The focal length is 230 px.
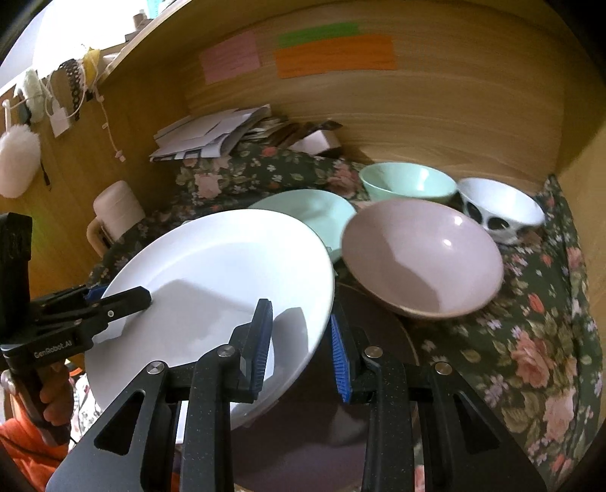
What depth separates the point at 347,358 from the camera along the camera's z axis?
2.99 inches

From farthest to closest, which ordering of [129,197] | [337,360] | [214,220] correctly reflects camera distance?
[129,197] → [214,220] → [337,360]

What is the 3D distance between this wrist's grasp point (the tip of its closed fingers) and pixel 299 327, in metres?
0.017

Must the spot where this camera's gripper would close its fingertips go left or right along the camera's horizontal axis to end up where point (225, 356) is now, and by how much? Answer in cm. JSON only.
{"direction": "left", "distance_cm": 2.6}

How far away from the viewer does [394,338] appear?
0.161 metres

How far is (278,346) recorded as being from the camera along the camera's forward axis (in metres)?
0.110

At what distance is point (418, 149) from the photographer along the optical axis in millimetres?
334

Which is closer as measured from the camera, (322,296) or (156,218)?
(322,296)

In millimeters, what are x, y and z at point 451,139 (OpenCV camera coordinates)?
(255, -185, 290)

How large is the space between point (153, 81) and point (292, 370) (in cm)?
58.6

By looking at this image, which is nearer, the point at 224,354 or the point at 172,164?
the point at 224,354

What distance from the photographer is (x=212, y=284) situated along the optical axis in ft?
0.540

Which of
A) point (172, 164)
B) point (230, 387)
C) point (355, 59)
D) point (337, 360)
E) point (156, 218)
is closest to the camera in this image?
point (230, 387)

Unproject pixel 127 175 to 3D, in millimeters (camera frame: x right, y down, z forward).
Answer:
(-336, -151, 357)

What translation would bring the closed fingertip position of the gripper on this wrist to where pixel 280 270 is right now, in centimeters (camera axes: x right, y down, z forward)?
(-1.1, -2.4, 2.1)

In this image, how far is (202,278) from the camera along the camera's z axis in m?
0.170

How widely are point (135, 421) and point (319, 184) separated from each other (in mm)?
363

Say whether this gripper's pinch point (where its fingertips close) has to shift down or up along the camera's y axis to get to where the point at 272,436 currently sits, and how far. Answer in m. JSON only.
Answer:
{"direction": "down", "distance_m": 0.107}

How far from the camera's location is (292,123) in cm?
39.1

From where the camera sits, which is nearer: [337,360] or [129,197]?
[337,360]

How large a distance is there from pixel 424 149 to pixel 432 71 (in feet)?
0.463

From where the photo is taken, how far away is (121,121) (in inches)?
12.19

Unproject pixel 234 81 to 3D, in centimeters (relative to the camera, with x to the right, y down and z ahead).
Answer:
(-12.6, -34.5, 37.2)

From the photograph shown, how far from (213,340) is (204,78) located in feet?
1.716

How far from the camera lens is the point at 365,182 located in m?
0.289

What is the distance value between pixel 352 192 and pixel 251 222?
0.240m

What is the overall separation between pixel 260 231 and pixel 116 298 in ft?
0.412
